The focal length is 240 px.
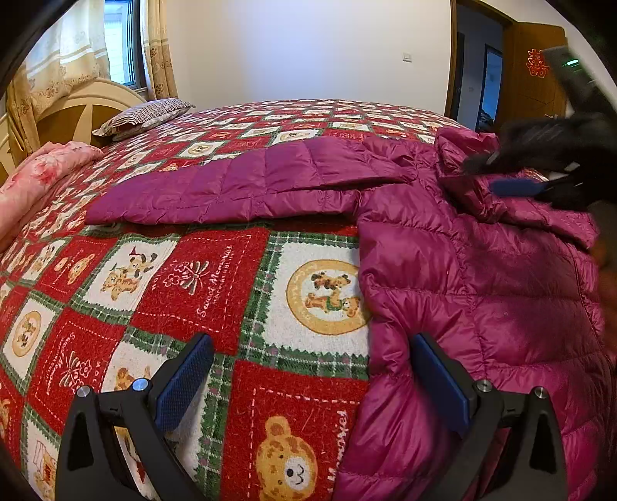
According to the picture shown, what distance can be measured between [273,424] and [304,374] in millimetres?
29

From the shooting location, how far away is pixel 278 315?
12.8cm

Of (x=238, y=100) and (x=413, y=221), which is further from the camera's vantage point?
(x=238, y=100)

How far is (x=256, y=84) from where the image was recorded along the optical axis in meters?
1.41

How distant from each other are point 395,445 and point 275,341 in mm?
78

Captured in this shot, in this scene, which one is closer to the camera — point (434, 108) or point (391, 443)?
point (391, 443)

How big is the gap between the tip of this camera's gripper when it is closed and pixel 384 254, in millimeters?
62

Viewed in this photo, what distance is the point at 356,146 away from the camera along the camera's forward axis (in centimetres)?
26.1

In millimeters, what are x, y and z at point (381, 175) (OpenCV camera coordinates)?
(65, -83, 200)

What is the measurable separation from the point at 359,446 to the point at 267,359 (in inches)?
2.37

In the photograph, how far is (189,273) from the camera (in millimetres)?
149

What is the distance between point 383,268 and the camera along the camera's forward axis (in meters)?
0.14

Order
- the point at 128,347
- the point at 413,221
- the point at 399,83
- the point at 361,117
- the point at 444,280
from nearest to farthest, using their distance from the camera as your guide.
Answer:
the point at 128,347 < the point at 444,280 < the point at 413,221 < the point at 361,117 < the point at 399,83

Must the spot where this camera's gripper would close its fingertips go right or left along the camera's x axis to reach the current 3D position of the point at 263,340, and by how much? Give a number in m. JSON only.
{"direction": "left", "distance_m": 0.024}

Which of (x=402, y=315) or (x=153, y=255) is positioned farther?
(x=153, y=255)

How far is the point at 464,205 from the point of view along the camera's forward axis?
7.66 inches

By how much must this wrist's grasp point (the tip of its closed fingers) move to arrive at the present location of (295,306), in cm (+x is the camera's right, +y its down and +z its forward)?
(-0.8, -1.2, 0.1)

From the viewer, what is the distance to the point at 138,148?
49.1 cm

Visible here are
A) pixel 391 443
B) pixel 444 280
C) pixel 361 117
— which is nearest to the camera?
pixel 391 443

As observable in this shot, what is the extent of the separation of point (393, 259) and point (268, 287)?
0.08m

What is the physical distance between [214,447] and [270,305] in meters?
0.08

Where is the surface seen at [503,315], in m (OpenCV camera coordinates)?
(0.127, 0.033, 0.118)

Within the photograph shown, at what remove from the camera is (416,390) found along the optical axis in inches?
3.66

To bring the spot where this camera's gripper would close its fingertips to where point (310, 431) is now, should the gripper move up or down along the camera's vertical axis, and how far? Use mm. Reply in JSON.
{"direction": "down", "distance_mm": 37}

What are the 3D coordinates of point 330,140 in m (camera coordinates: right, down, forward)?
(0.023, -0.151, 0.259)

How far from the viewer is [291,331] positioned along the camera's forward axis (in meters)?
0.12

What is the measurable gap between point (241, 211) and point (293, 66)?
6.064 feet
